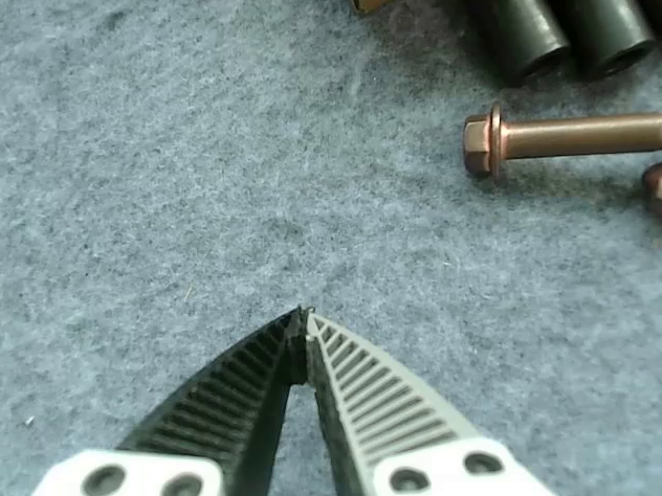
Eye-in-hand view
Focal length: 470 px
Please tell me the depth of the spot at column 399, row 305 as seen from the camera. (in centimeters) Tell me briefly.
Around 13.7 centimetres.
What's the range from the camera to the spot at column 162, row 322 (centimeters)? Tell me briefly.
It's roughly 15.0 centimetres from the lens.
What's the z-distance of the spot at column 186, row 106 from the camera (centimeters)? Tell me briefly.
Estimated at 15.6 centimetres.
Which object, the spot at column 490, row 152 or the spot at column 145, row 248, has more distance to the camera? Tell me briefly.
The spot at column 145, row 248 is deeper.
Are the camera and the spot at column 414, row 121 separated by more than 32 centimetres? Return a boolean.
False
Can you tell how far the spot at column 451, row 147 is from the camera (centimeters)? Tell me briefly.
Roughly 13.9 centimetres from the viewpoint.
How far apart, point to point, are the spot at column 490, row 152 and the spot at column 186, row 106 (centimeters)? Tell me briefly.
It comes to 9.7 centimetres.
